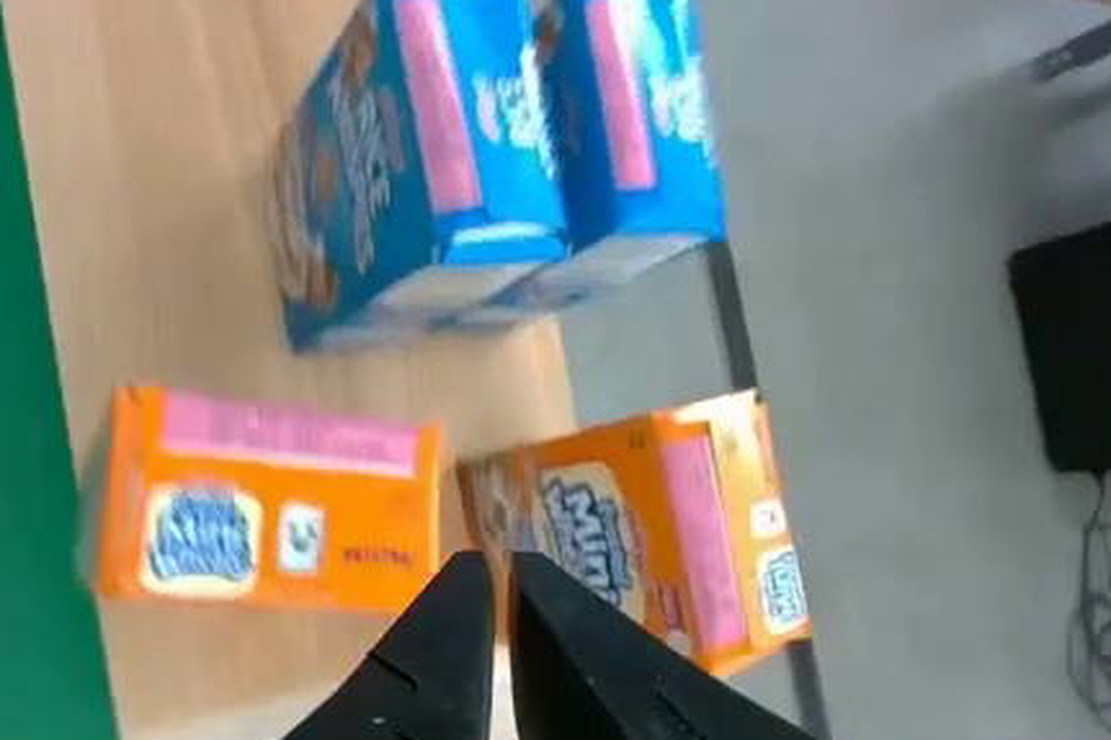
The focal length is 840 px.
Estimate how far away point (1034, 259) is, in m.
2.100
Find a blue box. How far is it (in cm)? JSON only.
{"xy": [622, 55], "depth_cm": 22.7}
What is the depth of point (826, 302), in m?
1.870
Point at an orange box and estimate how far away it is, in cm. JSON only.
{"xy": [266, 506], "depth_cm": 17.3}
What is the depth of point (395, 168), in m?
0.214
